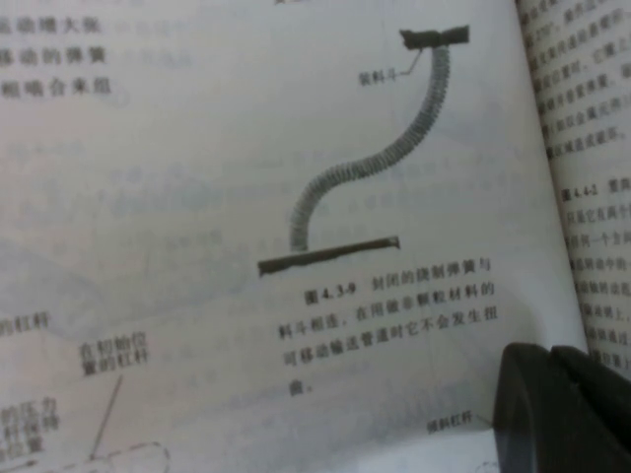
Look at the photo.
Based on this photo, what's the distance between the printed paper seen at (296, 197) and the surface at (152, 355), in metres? Best guess: 0.037 metres.
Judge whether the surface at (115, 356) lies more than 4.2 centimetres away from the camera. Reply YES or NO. YES.
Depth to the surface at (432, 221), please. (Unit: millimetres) I'd say 115 millimetres.
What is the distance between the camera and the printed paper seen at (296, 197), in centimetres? Depth: 10.5 centimetres.
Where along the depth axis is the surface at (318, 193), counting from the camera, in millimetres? It's 106 millimetres away.
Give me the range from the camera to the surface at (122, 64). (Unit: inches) Maybe 3.9 inches.
